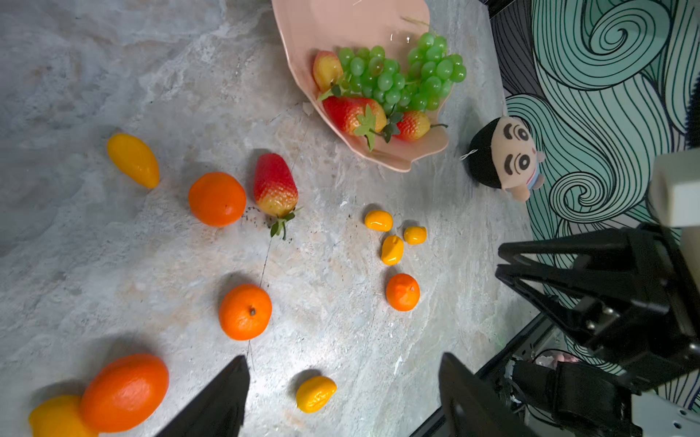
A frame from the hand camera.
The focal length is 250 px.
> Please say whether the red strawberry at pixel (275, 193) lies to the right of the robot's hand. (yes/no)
no
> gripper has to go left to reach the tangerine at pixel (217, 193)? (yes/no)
yes
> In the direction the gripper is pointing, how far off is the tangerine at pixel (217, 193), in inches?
about 4.8 in
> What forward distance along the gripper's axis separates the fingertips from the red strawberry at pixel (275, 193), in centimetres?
about 14.4 cm
